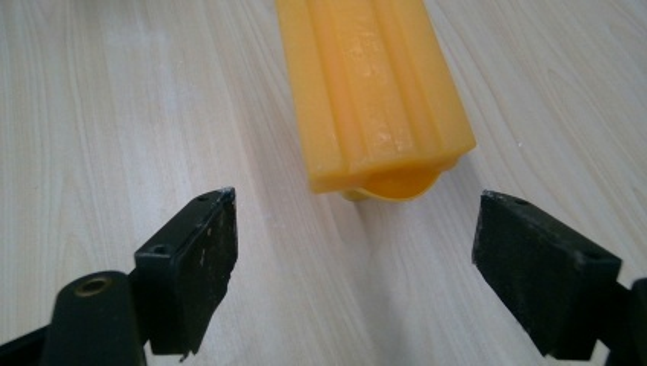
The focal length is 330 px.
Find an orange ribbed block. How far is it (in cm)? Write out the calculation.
Position in the image: (385, 130)
Endpoints: (296, 108), (451, 80)
Span in the image = √((451 − 296)² + (108 − 80)²) = 158 px
Real span ≈ 7.1 cm
Depth = focal length × real span ÷ span in the image = 330 × 7.1 ÷ 158 = 14.8 cm
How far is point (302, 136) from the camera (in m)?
0.142
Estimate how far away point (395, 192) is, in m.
0.155
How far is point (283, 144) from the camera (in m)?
0.232
